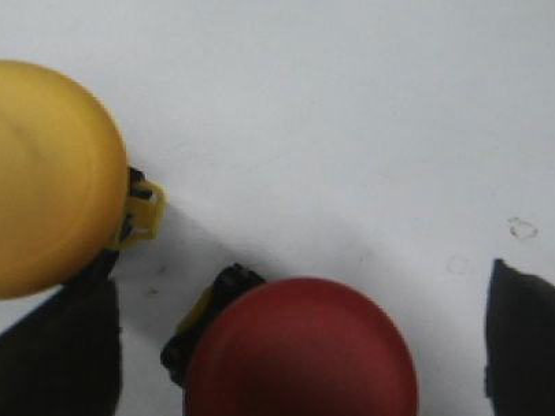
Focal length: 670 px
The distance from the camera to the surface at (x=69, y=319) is 10.5cm.
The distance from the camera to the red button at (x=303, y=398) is 11.1cm.
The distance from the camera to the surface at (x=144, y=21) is 18.9cm.
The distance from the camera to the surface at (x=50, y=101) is 11.0cm.
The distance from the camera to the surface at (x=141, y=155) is 18.5cm.
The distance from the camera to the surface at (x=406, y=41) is 20.1cm.
